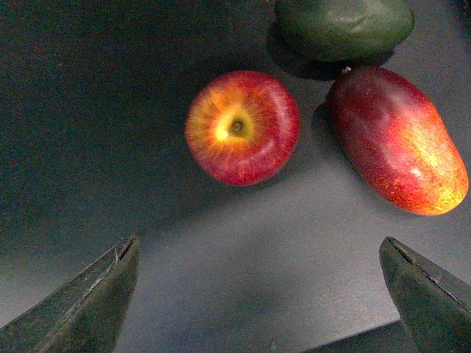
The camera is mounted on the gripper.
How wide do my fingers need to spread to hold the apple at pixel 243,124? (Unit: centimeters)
Measured across, the apple at pixel 243,124 comes to 7.2 cm.

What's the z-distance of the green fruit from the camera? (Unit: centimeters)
The distance between the lens and the green fruit is 19.3 cm.

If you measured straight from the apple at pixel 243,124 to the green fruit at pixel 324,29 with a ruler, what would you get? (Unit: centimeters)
Taking depth into account, the apple at pixel 243,124 and the green fruit at pixel 324,29 are 8.6 cm apart.

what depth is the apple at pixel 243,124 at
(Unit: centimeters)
The camera is separated from the apple at pixel 243,124 by 18.3 cm.

